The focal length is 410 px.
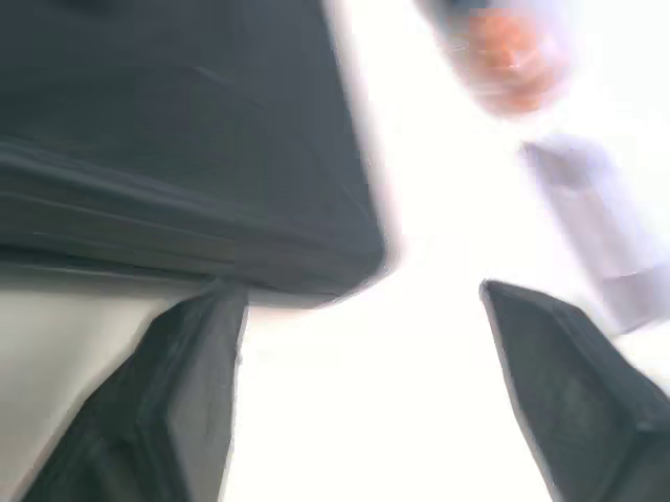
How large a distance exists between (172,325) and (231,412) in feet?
0.089

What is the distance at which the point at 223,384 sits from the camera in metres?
0.081

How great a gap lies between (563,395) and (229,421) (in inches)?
2.49

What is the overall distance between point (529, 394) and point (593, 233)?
51.0 centimetres

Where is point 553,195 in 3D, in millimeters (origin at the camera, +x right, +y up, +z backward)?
(258, 68, -480)

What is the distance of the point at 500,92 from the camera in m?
0.541

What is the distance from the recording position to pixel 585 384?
0.207ft

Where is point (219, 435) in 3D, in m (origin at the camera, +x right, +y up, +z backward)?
(-0.022, -0.034, -0.076)

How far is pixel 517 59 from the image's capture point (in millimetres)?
528

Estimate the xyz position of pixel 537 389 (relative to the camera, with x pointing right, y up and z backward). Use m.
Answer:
(0.038, -0.025, -0.075)

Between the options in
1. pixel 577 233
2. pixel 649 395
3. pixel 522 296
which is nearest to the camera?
pixel 649 395

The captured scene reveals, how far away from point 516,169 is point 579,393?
489 mm

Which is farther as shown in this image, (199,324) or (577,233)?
(577,233)

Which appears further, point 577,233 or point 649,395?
point 577,233

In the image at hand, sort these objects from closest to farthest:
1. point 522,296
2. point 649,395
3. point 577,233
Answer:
point 649,395, point 522,296, point 577,233

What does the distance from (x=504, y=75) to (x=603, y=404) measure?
1.837 ft

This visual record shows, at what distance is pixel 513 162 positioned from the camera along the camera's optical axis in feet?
1.649

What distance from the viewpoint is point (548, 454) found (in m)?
0.071

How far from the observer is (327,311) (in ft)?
0.716

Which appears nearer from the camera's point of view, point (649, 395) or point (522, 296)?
point (649, 395)

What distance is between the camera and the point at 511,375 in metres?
0.085

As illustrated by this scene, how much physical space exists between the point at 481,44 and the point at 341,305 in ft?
1.521

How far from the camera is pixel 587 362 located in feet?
0.208
